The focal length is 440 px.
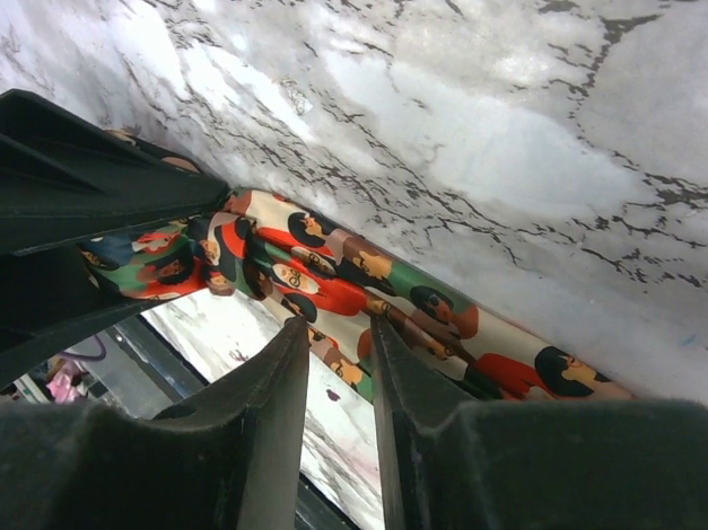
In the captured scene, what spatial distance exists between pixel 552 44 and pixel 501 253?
47 mm

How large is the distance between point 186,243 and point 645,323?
15.1 cm

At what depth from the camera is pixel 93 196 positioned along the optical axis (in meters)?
0.145

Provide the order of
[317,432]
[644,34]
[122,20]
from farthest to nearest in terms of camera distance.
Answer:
[317,432] → [122,20] → [644,34]

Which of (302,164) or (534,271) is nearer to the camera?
(534,271)

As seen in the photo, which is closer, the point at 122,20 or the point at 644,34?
the point at 644,34

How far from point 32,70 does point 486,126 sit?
0.852 feet

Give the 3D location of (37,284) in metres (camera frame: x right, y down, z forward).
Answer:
(-0.124, 0.008, 0.173)

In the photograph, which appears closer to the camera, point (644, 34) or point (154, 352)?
point (644, 34)

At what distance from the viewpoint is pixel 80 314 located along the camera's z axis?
168 millimetres

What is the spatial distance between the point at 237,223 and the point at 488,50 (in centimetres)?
10.1

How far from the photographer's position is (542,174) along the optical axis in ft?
0.295

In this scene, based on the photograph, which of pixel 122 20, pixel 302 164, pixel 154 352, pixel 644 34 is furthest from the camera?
pixel 154 352

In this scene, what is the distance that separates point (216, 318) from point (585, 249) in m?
0.215

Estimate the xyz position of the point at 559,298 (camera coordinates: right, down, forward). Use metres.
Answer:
(0.048, 0.008, 0.103)

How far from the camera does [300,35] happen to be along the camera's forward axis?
0.363 feet

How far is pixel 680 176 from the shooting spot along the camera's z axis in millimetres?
75

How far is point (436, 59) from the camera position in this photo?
0.091 m

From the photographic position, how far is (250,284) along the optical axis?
16.8 centimetres

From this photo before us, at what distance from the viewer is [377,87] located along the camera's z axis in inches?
4.10

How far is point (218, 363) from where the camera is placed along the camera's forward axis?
0.305 m

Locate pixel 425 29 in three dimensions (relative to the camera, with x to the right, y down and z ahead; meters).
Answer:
(0.014, -0.048, 0.090)

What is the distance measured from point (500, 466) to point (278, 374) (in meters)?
0.069
